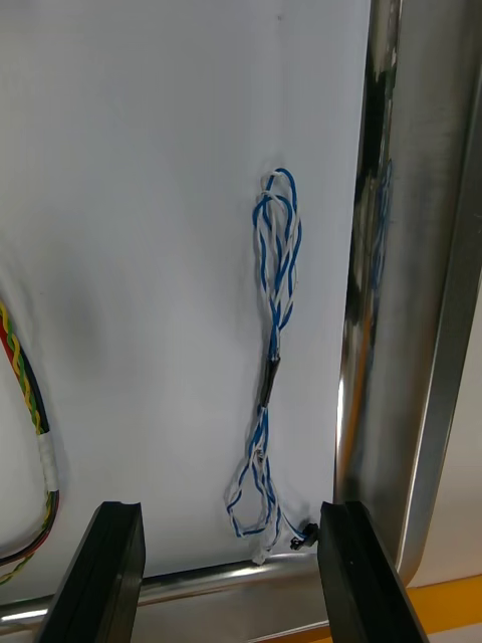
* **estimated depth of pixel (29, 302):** 117 mm
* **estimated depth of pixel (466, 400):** 165 mm
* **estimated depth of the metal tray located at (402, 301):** 120 mm
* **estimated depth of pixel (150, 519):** 158 mm
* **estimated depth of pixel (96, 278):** 118 mm
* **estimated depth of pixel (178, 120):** 106 mm
